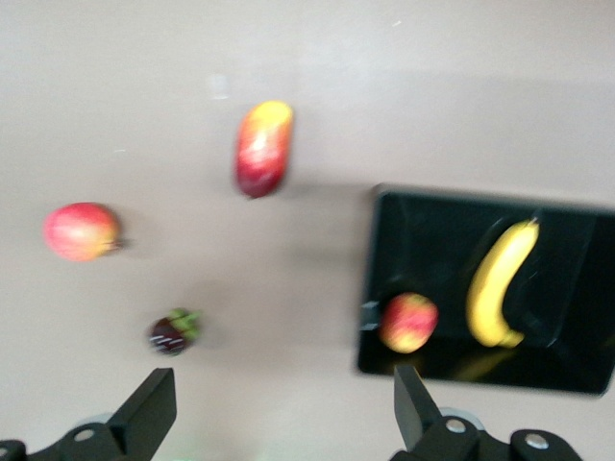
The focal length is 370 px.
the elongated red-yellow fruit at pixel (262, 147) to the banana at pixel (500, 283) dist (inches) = 14.2
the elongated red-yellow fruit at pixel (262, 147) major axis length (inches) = 4.6
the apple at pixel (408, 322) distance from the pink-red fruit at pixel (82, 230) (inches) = 17.3
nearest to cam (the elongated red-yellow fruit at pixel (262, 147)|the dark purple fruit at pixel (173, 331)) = elongated red-yellow fruit
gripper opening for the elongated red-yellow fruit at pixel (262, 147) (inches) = 2.5
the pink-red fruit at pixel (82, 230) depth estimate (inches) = 18.6
